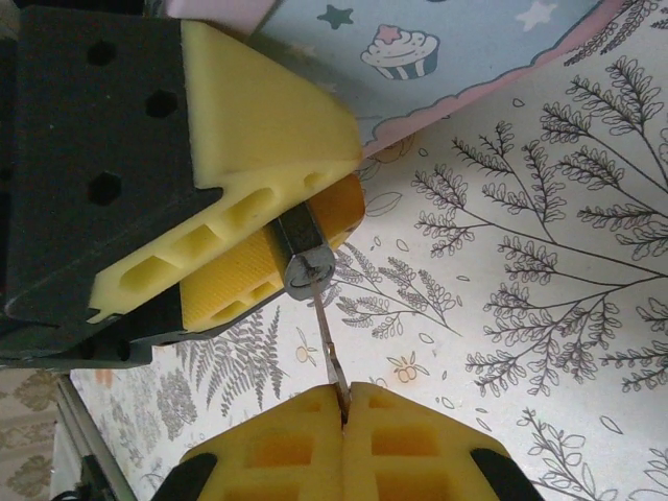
Find the depth of the small metal padlock located at (305, 254). In cm, please. Round it. 9
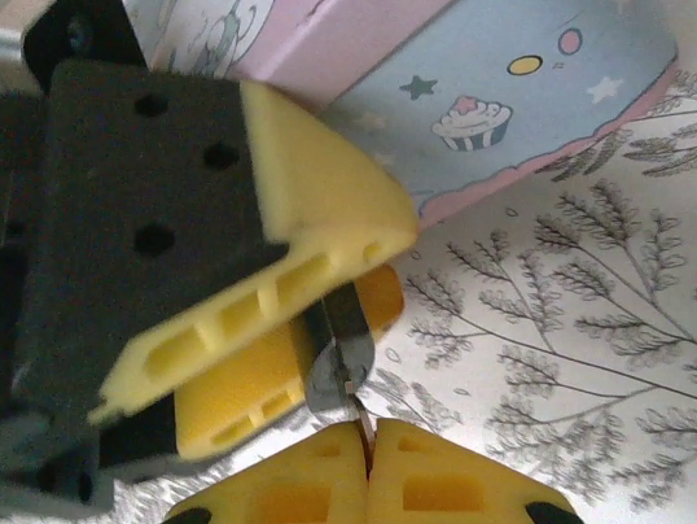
Find the depth of the printed tin located at (500, 61). In cm, please. Round it. 9
